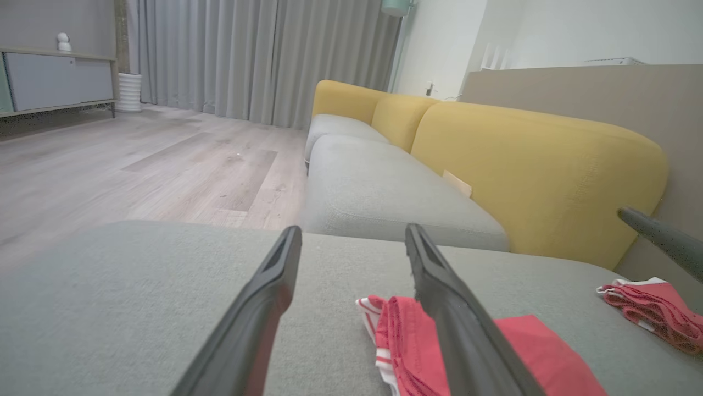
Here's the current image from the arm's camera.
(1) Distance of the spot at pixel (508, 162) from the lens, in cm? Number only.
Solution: 87.6
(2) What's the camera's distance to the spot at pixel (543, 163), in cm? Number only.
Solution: 74.3
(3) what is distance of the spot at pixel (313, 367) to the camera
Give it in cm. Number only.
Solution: 23.3
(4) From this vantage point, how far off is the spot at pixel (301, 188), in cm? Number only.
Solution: 165.8
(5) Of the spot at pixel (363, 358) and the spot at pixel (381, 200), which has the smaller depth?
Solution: spot at pixel (363, 358)
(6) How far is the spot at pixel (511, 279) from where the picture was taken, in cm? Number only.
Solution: 43.2
